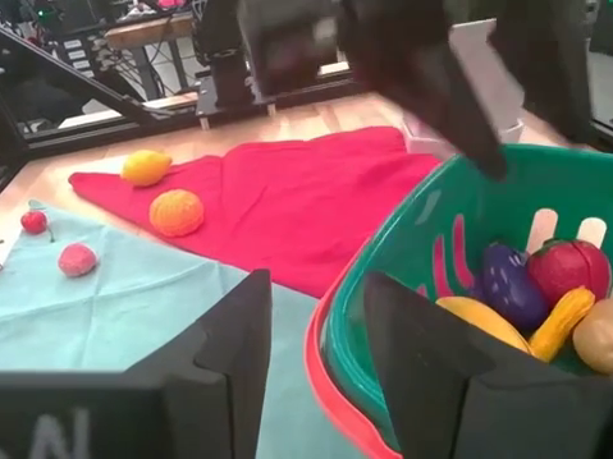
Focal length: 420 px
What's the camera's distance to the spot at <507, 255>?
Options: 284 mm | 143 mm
284 mm
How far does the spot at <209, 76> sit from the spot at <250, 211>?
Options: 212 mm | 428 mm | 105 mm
428 mm
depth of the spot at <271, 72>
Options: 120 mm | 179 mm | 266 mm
179 mm
